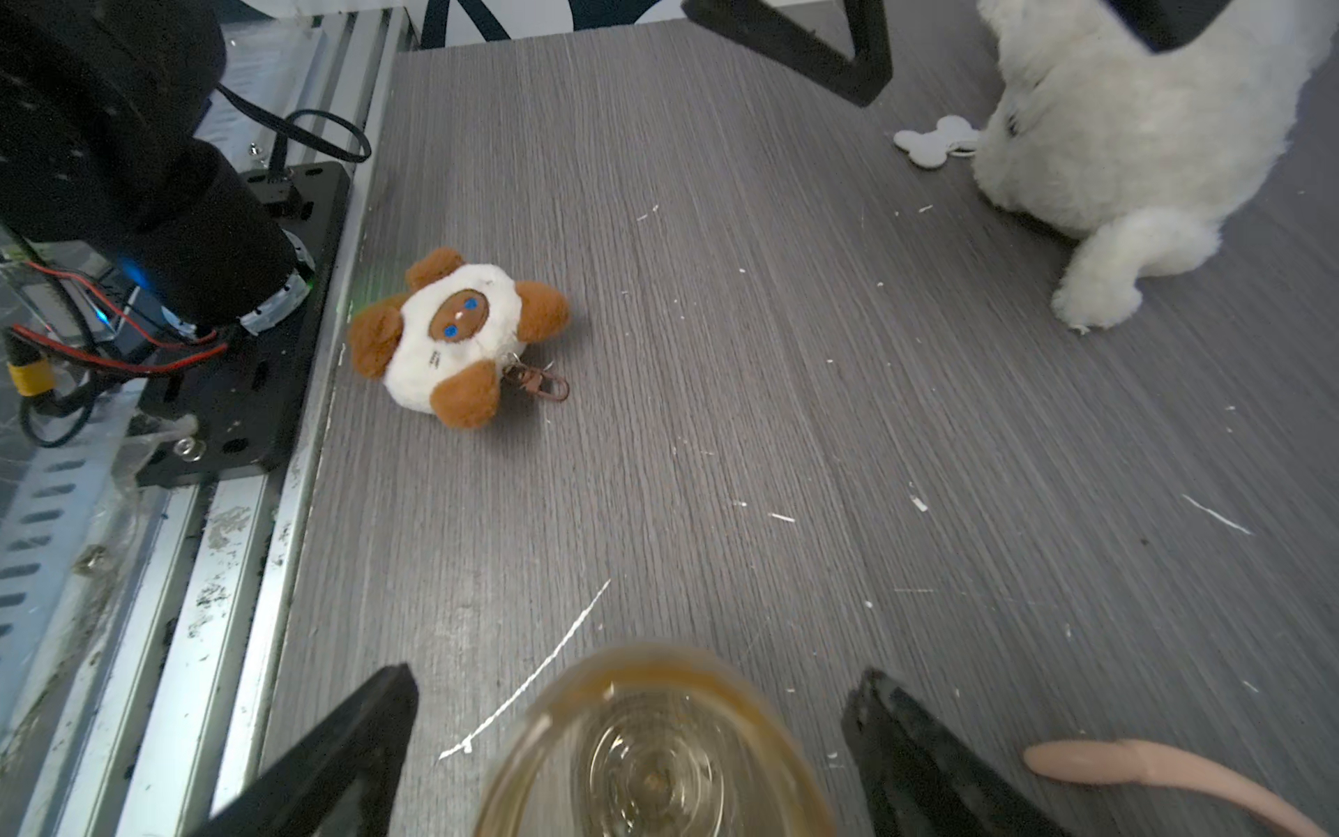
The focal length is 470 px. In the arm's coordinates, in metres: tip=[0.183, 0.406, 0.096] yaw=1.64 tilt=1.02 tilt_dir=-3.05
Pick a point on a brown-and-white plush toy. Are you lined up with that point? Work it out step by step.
Brown-and-white plush toy: pixel (456, 337)
Going straight down, the gripper lands at: (654, 707)
Error right in the image ≈ -0.083 m
Error up in the image ≈ 0.123 m
Image right, in the arm's axes = (cos(yaw), sin(yaw)) = (cos(1.64), sin(1.64)) = (-0.069, 0.998)
Image up, in the arm's axes = (-sin(yaw), cos(yaw)) = (-0.998, -0.069)
Move = error right × image right + error up × image up = -0.083 × (-0.069, 0.998) + 0.123 × (-0.998, -0.069) = (-0.117, -0.091) m
New position = tip + move = (0.183, 0.406) + (-0.117, -0.091) = (0.066, 0.315) m
Distance to move = √((-0.117)² + (-0.091)²) = 0.148 m
Lined up (within 0.02 m)? 0.148 ≥ 0.02, so no
